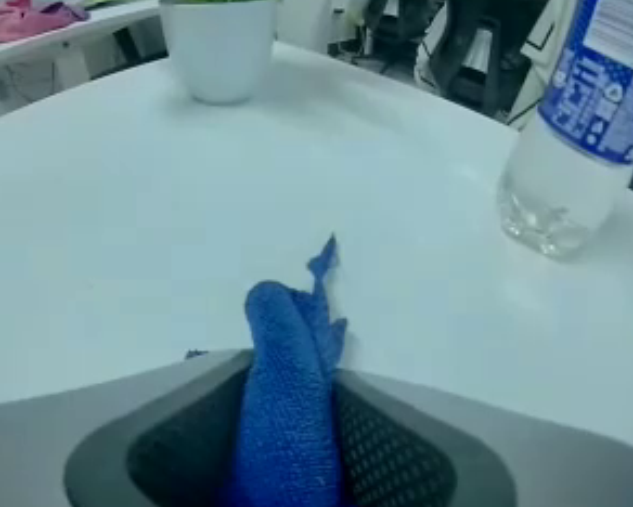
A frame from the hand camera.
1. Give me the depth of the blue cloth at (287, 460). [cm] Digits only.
8.2
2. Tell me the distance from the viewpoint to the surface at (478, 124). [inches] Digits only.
10.5
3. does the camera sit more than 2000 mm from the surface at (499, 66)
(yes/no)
no
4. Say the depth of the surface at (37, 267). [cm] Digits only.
13.7
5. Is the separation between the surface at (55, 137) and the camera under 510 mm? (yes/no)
yes
